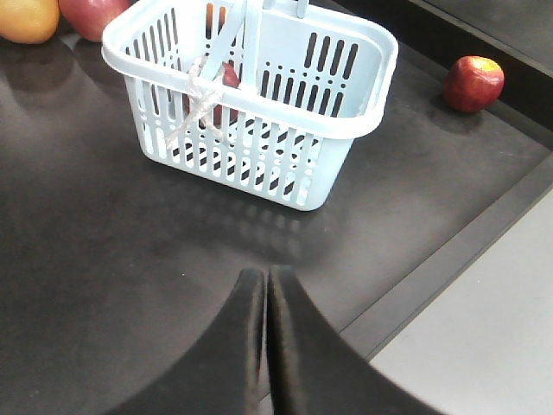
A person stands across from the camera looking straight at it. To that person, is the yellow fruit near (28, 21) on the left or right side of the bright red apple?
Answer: Right.
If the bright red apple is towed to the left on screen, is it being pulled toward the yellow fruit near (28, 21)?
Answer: Yes.
